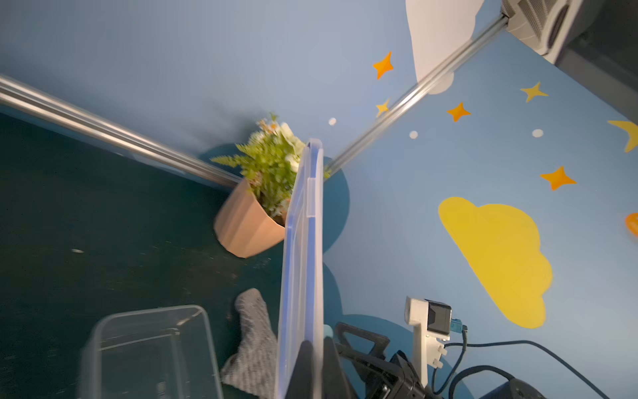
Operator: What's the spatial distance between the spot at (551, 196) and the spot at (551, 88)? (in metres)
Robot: 0.26 metres
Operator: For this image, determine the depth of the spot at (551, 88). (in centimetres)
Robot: 57 centimetres
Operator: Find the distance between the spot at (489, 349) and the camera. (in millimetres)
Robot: 547 millimetres
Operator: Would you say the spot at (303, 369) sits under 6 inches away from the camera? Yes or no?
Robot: Yes
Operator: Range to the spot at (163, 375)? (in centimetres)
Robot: 36 centimetres
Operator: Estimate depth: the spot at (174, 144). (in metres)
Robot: 0.52 metres
